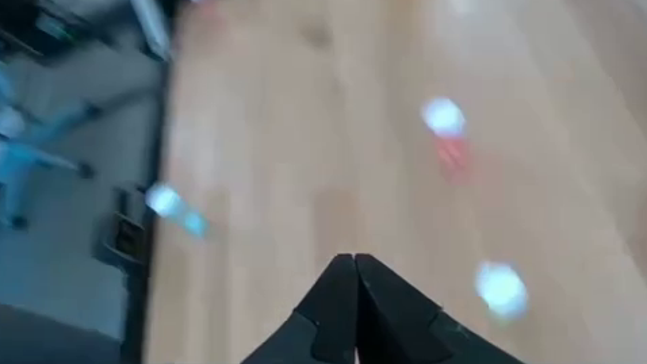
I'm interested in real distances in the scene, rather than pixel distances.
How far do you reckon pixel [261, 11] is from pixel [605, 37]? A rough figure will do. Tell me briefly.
The Euclidean distance from pixel [261, 11] to pixel [605, 37] measures 43cm.
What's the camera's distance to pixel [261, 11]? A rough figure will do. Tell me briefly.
Measured from the camera, pixel [261, 11] is 62cm away.
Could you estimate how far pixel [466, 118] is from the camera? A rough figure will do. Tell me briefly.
The camera's distance to pixel [466, 118] comes out to 42cm.
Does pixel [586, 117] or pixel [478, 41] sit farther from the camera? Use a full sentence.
Given pixel [586, 117] and pixel [478, 41], the farther one from the lens is pixel [478, 41].
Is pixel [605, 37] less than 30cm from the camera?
nope
